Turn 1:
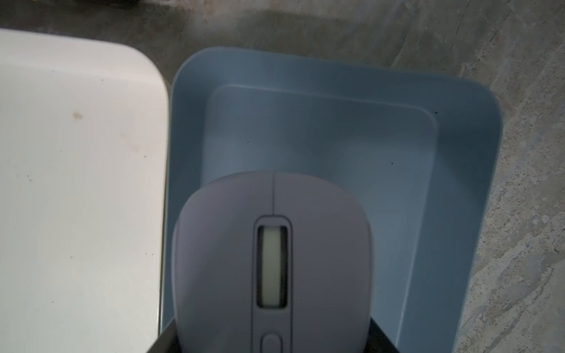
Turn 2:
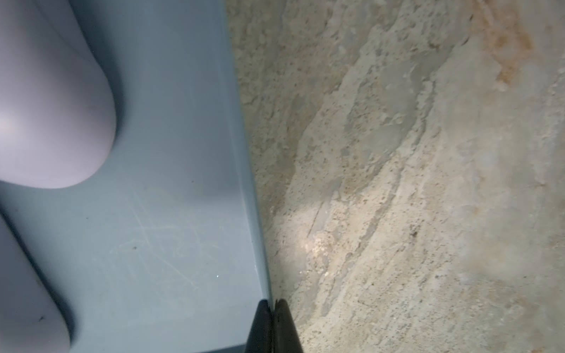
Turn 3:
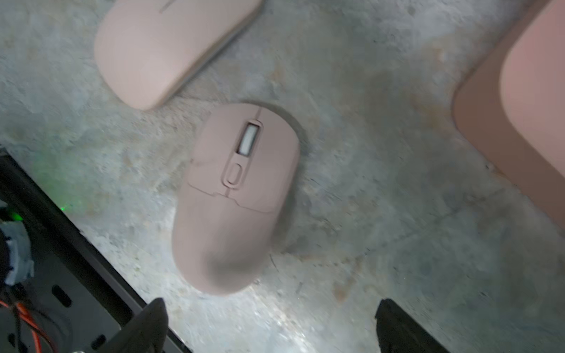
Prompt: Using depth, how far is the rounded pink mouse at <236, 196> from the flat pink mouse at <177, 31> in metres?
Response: approximately 0.094 metres

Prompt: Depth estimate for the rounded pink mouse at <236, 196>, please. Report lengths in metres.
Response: approximately 0.122 metres

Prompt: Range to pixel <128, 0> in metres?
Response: approximately 0.133 metres

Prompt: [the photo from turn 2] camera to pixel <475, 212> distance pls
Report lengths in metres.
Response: approximately 0.139 metres

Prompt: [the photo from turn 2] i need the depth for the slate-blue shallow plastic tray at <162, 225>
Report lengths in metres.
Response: approximately 0.110 metres

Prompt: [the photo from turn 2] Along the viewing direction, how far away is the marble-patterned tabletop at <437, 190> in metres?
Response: approximately 0.131 metres

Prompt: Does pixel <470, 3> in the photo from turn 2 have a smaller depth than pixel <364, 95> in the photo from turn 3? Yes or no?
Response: yes

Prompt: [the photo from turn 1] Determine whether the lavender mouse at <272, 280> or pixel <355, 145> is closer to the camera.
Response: the lavender mouse at <272, 280>

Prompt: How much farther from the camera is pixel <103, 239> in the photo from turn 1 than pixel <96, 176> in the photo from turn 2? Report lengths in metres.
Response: 0.069 metres

